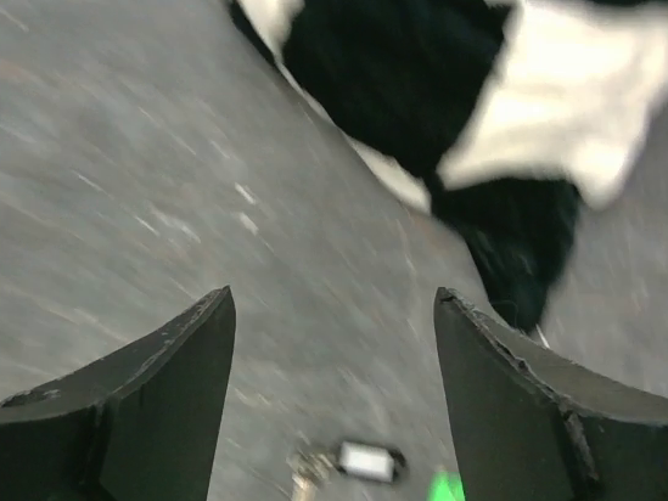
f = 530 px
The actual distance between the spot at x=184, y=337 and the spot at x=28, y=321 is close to 11.9 inches.
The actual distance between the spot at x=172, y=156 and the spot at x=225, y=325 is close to 11.9 inches.
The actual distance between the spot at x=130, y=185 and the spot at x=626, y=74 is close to 13.5 inches.
